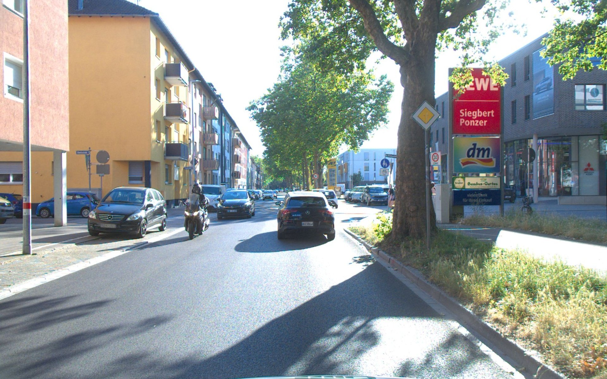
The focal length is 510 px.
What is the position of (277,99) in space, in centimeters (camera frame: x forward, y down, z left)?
(5371, -879, 326)

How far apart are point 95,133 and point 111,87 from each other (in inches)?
123

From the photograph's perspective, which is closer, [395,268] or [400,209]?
[395,268]

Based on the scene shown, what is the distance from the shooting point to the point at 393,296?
7.41 metres

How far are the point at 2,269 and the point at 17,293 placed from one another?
265 centimetres

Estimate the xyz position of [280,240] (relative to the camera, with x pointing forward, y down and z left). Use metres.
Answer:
(15.40, 1.55, 0.85)

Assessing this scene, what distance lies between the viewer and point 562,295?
19.2 ft

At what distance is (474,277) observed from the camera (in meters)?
6.86

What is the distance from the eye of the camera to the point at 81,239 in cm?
1583

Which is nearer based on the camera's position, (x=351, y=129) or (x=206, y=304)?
(x=206, y=304)

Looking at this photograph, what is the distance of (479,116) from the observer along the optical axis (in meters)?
21.0

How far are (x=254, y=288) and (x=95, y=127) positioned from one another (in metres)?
29.5

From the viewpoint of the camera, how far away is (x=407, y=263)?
9861 millimetres

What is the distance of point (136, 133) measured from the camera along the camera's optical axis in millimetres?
33807

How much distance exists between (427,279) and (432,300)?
3.11 feet

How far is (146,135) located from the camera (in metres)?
33.8

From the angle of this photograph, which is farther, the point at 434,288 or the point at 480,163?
the point at 480,163

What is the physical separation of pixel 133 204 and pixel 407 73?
10.3m

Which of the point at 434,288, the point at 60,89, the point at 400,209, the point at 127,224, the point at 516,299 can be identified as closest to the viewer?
the point at 516,299

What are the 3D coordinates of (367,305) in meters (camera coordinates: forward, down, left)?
(6.74, 1.50, -0.78)

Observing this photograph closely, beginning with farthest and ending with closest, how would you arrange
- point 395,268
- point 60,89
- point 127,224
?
point 60,89 → point 127,224 → point 395,268

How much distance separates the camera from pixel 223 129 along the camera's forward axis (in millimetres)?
74607

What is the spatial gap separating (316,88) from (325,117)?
3.06 meters
